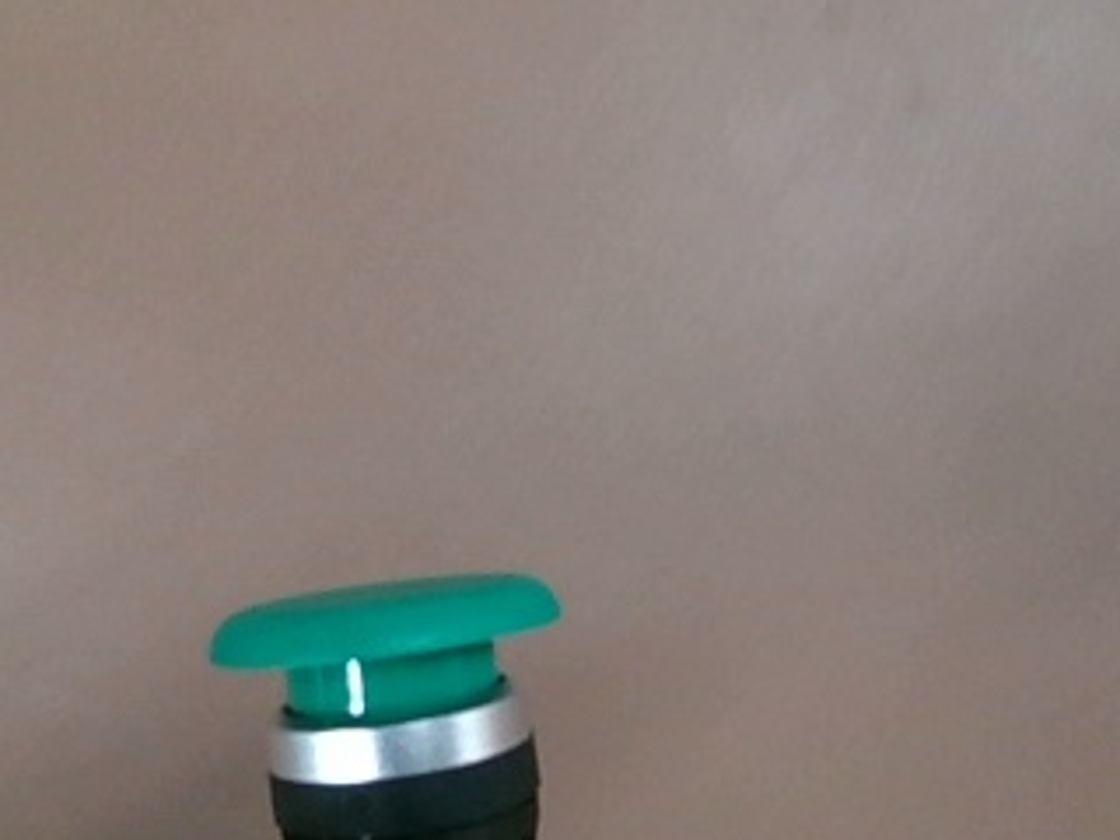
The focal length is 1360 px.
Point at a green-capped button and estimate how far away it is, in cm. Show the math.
Location: (390, 649)
Opposite edges: (378, 587), (397, 719)
Span in pixels = sqrt((397 - 378)^2 + (719 - 587)^2) = 133 px
Physical span: about 1.5 cm
Depth = focal length * physical span / span in pixels = 1360 * 1.5 / 133 = 15.3 cm
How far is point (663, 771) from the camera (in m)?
0.379
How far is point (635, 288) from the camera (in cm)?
37.9
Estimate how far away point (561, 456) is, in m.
0.379
